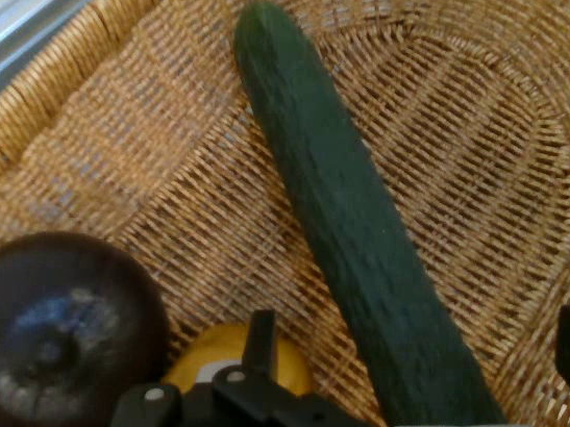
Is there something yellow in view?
Yes, a yellow-orange object is partly visible behind the gripper.

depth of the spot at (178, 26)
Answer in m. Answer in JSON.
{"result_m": 0.299}

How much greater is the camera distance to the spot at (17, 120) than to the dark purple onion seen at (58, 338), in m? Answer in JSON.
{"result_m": 0.036}

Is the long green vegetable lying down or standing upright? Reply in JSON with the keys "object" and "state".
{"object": "long green vegetable", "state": "lying down"}

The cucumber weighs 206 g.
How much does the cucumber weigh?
The cucumber weighs 206 g.

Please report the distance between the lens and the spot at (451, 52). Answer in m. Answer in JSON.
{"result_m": 0.324}

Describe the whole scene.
A long dark green cucumber lies in a tan woven basket. To its left are a dark, shiny round item and a yellow-orange object partly hidden by the black gripper. A bit of a pale, metallic-looking surface shows beyond the basket's rim in the top left corner.

